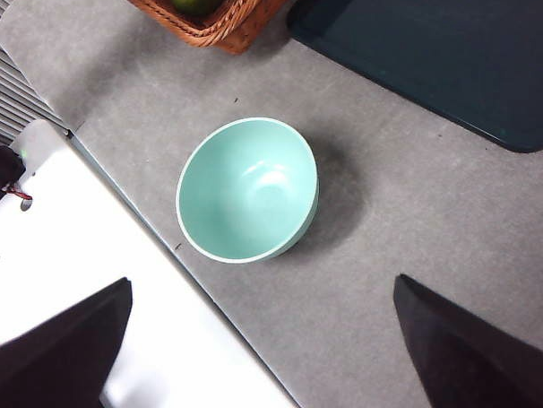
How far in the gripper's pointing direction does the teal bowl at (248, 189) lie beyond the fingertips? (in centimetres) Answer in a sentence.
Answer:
Depth-wise, along the approach, the teal bowl at (248, 189) lies in front of the fingers by 24.0 centimetres.
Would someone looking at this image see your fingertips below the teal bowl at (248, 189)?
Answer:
Yes.
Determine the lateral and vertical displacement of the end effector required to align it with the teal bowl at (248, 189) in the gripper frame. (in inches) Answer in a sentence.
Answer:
To center the teal bowl at (248, 189) on the tool axis, the gripper moves 0.5 inches left and 2.4 inches down.
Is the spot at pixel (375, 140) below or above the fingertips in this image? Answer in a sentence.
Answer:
In the image, the spot at pixel (375, 140) is above the fingertips.
